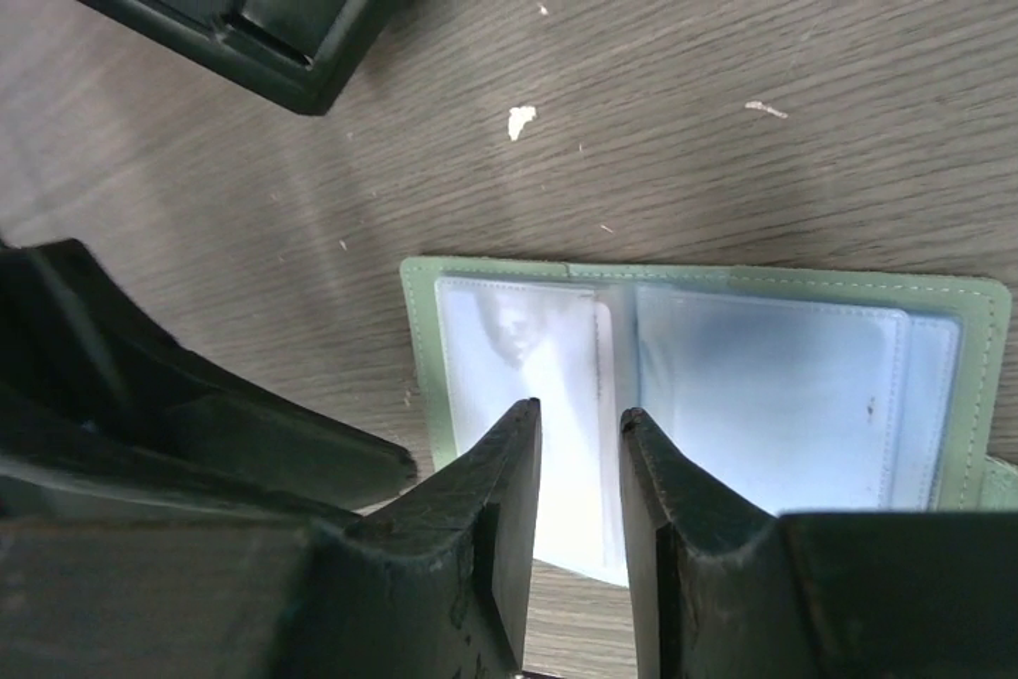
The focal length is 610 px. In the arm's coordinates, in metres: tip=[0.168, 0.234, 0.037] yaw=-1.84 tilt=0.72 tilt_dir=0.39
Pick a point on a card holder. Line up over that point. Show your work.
Card holder: at (791, 368)
Going straight down, the gripper lands at: (611, 395)
Offset right in the image: about 0.045 m
Offset up in the image: about 0.016 m
Image right, in the arm's axes = (cos(yaw), sin(yaw)) = (cos(-1.84), sin(-1.84)) = (-0.266, -0.964)
Image up, in the arm's axes = (-sin(yaw), cos(yaw)) = (0.964, -0.266)
Move = offset right * image right + offset up * image up = 0.045 * (-0.266, -0.964) + 0.016 * (0.964, -0.266) = (0.003, -0.048) m
New position = tip + move = (0.168, 0.234) + (0.003, -0.048) = (0.171, 0.186) m
Length of the move = sqrt(0.003^2 + (-0.048)^2) = 0.048 m
Lined up already (within 0.02 m)? 0.048 >= 0.02, so no
